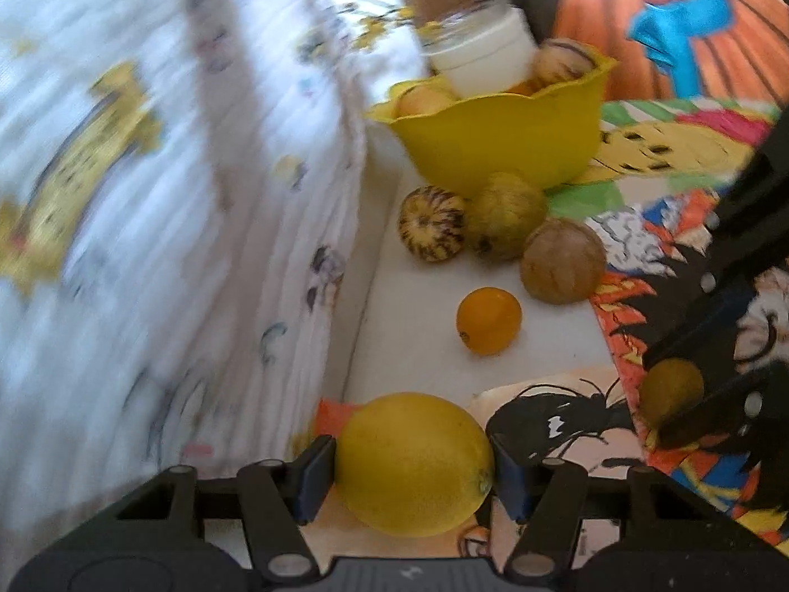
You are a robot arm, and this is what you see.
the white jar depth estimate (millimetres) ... 231
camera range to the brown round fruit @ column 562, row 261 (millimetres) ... 200
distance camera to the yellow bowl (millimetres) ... 238
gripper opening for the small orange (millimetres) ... 33
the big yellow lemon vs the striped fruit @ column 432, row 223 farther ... striped fruit
